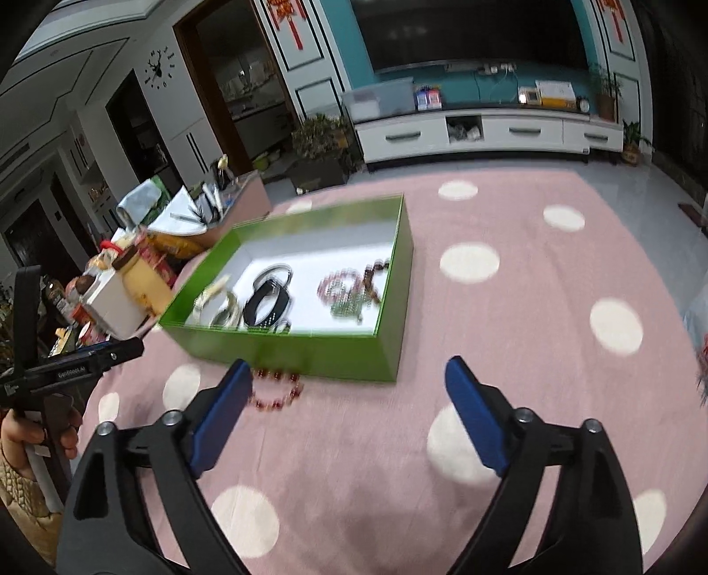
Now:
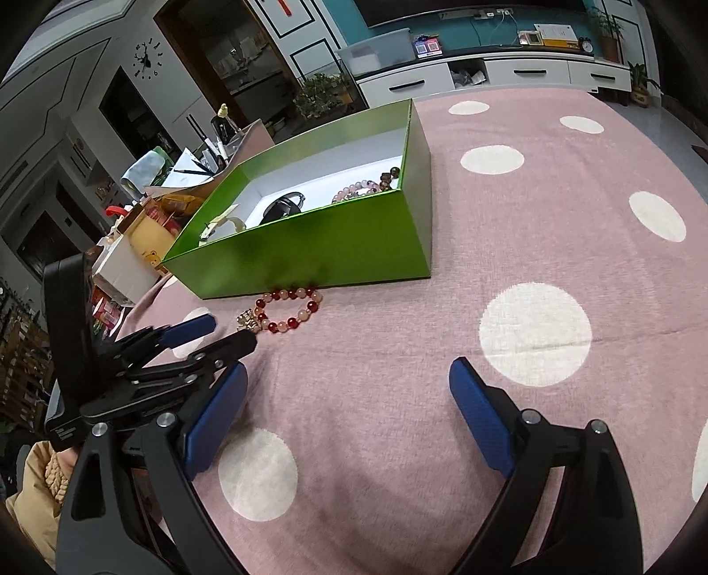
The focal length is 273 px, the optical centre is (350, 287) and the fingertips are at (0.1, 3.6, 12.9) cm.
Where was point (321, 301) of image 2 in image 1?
[302, 390]
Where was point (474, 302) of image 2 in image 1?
[427, 413]
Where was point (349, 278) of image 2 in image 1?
[327, 372]
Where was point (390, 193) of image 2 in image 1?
[367, 337]
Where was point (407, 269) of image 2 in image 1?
[376, 374]
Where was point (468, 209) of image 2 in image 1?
[437, 321]
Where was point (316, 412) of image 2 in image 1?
[295, 480]
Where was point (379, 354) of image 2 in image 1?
[347, 443]
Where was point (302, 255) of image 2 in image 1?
[288, 346]
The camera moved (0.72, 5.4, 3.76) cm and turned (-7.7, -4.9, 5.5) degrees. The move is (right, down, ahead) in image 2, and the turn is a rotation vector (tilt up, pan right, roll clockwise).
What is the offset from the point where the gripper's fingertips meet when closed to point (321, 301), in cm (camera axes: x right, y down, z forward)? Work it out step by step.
Match in image 1: (302, 390)
Lens distortion: too large to triangulate
Depth by eye ≈ 21.5 cm
Right of the camera = (x − centre x) × depth / focal length = (321 − 350) × 21.5 / 273 = -2.3 cm
Down from the camera = (y − centre y) × depth / focal length = (301 − 287) × 21.5 / 273 = 1.1 cm
Offset = (right, down, depth) − fingertips = (-2.3, 1.1, 21.5) − (0.1, 3.6, 12.9) = (-2.4, -2.5, 8.6) cm
Between the fingers? no
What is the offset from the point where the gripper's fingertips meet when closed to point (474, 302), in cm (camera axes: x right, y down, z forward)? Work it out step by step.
Match in image 1: (427, 413)
Lens distortion: too large to triangulate
Depth by eye ≈ 15.9 cm
Right of the camera ≈ 7.8 cm
Down from the camera ≈ 1.0 cm
Offset = (right, down, depth) − fingertips = (7.8, 1.0, 15.9) − (0.1, 3.6, 12.9) = (7.7, -2.6, 3.0) cm
Between the fingers? no
